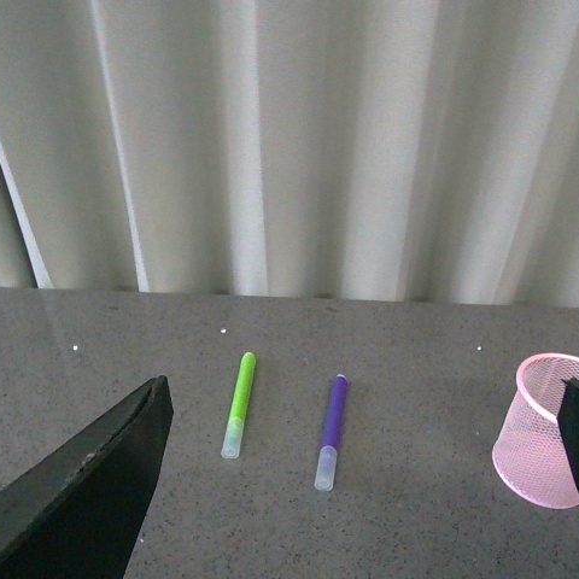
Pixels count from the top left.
The approach depth from the fingertips to the lime-green marker is about 275 millimeters.
The purple pen lies ahead of the gripper tips, along the gripper axis, by 249 millimeters.
The lateral shift required before the jaws line up with the lime-green marker is 85 millimeters to the left.
